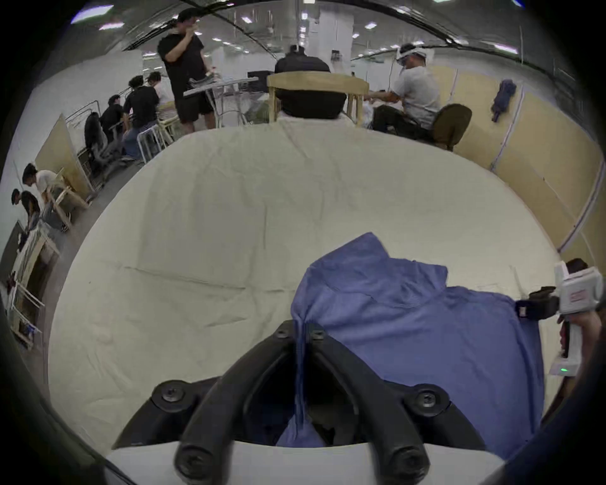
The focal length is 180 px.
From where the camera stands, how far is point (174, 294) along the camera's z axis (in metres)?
0.186

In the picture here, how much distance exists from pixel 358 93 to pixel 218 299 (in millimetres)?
1025

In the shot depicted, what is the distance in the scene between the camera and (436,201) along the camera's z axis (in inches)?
13.05

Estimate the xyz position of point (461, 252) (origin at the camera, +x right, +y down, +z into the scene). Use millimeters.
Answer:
(287, 16, 243)

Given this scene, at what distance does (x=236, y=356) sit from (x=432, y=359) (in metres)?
0.211

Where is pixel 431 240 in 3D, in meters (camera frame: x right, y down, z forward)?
(0.219, -0.006, 0.257)

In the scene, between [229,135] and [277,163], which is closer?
[277,163]

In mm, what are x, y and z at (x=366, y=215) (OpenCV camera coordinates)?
(106, -46, 284)

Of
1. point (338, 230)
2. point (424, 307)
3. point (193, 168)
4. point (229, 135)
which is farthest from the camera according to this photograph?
point (229, 135)

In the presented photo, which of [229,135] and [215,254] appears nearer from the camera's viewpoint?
[215,254]

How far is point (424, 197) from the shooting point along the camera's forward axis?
33.5 cm

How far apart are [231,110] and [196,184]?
1.370 m

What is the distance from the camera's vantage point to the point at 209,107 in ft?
4.171

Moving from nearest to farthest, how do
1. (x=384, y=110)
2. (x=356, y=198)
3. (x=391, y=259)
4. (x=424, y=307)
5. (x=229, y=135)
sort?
1. (x=424, y=307)
2. (x=391, y=259)
3. (x=356, y=198)
4. (x=229, y=135)
5. (x=384, y=110)

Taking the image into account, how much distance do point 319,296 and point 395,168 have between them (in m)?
0.415

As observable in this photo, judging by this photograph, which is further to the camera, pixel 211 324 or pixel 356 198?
pixel 356 198

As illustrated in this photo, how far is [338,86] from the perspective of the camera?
1.983 ft

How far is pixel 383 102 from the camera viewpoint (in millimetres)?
1248

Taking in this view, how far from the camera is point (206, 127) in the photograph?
145.9 cm

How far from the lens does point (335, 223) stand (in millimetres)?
269

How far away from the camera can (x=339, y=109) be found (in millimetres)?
867

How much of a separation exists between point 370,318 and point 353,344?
3.2cm
